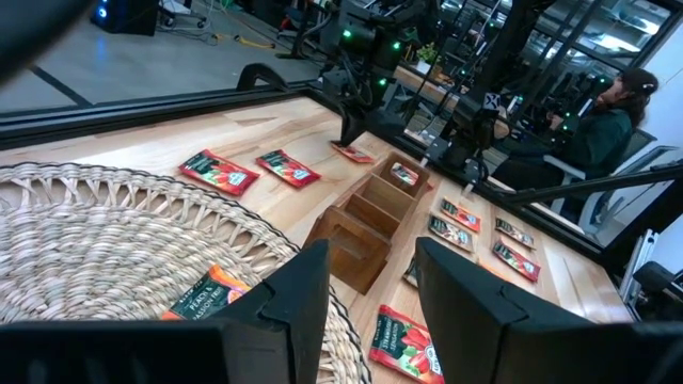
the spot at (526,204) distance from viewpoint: 72 centimetres
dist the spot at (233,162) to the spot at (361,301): 24 centimetres
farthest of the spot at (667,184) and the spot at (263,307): The spot at (667,184)
